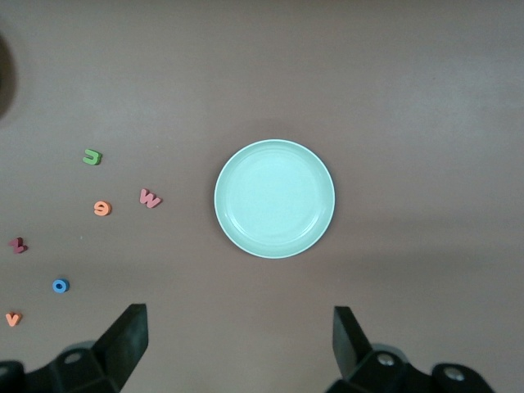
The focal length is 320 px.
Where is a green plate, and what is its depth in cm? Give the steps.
Location: (274, 199)
Edge pixels: (214, 198), (335, 198)
Size in pixels = 335 - 214 = 121 px
Real size ≈ 20.0 cm
Distance from the camera = focal length · real size / size in pixels = 320 · 20.0 / 121 = 52.9 cm
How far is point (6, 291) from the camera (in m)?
0.58
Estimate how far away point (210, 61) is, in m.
0.52
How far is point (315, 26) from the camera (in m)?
0.51
